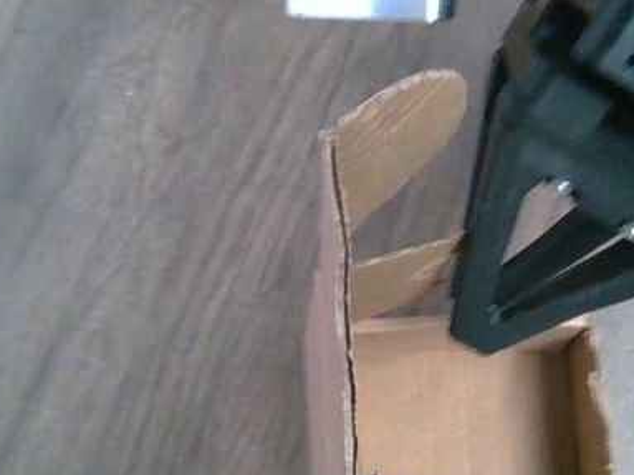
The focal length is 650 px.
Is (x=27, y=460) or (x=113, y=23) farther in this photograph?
(x=113, y=23)

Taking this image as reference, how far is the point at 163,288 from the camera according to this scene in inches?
13.32

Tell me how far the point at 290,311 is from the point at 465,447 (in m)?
0.105

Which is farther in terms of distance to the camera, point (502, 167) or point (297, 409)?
point (297, 409)

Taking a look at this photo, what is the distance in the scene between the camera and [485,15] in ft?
1.090

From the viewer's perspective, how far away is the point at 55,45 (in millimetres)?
404

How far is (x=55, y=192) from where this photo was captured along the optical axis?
0.374 metres

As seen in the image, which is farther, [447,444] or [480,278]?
[447,444]

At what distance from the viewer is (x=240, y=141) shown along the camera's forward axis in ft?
1.149

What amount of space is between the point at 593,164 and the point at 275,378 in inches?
8.02

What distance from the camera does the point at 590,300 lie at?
167 millimetres

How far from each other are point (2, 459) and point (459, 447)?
23.6cm

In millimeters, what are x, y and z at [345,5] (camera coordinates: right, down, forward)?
(6, -52, 148)

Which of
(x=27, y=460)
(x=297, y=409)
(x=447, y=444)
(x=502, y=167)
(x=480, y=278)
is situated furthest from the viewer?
(x=27, y=460)

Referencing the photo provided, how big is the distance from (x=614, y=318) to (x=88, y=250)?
0.879 feet

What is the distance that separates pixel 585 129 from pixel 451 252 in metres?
0.062

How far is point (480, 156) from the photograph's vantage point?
0.632 ft

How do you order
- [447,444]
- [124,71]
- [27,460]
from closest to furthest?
[447,444] < [27,460] < [124,71]

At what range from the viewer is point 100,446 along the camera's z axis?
32.3 centimetres

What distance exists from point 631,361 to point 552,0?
177 mm

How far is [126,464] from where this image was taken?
317mm

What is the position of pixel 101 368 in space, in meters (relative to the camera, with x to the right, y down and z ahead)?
(-0.111, 0.068, 0.335)

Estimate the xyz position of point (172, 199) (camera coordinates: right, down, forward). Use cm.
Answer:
(-7.6, -2.0, 35.2)
